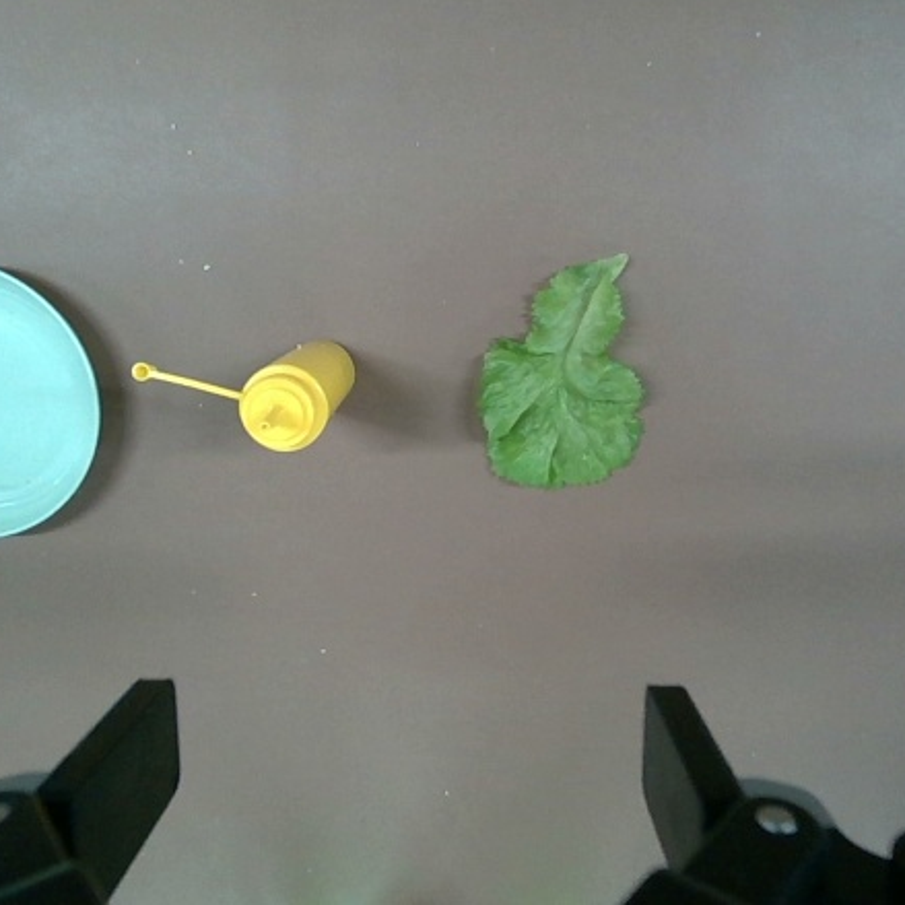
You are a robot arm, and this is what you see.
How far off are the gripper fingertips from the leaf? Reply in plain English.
Distance from the fingertips to the leaf: 40.3cm.
